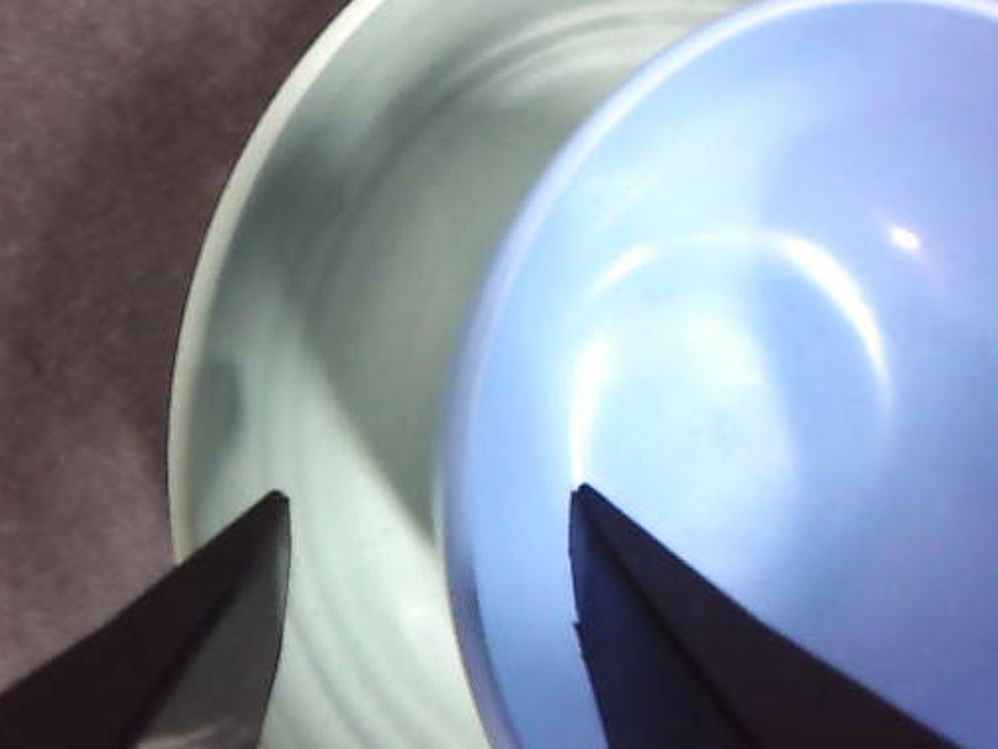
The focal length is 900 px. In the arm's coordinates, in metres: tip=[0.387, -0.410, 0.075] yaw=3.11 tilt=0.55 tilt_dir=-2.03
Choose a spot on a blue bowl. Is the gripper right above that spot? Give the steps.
Blue bowl: pixel (765, 317)
Where the gripper would land: (440, 515)
Gap right in the image: about 0.069 m
Gap up in the image: about 0.031 m
Image right, in the arm's axes = (cos(yaw), sin(yaw)) = (cos(3.11), sin(3.11)) = (-1.000, 0.032)
Image up, in the arm's axes = (-sin(yaw), cos(yaw)) = (-0.032, -1.000)
Move = gap right * image right + gap up * image up = 0.069 * (-1.000, 0.032) + 0.031 * (-0.032, -1.000) = (-0.070, -0.029) m
New position = tip + move = (0.387, -0.410) + (-0.070, -0.029) = (0.317, -0.439) m
Distance to move = sqrt((-0.070)^2 + (-0.029)^2) = 0.076 m
Lined up (within 0.02 m)? 0.076 >= 0.02, so no
